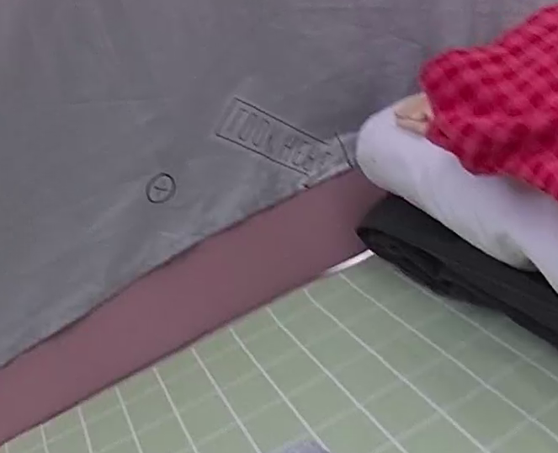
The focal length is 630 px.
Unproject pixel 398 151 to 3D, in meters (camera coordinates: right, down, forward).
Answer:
(0.093, -0.060, 0.485)

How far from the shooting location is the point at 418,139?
1.544 ft

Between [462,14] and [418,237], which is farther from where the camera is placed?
[462,14]

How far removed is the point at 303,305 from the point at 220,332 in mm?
78

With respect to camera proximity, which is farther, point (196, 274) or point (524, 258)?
point (196, 274)

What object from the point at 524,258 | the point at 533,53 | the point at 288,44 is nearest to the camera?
the point at 533,53

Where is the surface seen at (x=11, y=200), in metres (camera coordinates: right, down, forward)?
(-0.215, -0.027, 0.477)

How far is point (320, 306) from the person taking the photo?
1.788 ft

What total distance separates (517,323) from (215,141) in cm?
29.4

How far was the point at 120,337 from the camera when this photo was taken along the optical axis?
53.5cm

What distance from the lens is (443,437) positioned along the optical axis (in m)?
0.365

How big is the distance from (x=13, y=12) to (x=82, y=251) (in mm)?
210

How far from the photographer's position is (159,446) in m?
0.437

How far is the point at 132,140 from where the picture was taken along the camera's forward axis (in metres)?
0.511

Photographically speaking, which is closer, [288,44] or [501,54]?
[501,54]

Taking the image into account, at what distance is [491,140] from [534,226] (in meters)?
0.065

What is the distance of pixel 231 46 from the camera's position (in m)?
0.518

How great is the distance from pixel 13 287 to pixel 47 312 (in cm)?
3.8

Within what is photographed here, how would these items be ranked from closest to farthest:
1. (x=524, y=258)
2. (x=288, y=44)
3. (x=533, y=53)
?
(x=533, y=53) → (x=524, y=258) → (x=288, y=44)

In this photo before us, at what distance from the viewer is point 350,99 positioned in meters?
0.585

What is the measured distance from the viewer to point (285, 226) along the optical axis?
1.907ft

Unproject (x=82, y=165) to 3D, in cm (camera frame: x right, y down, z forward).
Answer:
(-16.0, -5.4, 49.7)

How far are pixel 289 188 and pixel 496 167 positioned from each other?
0.889 feet
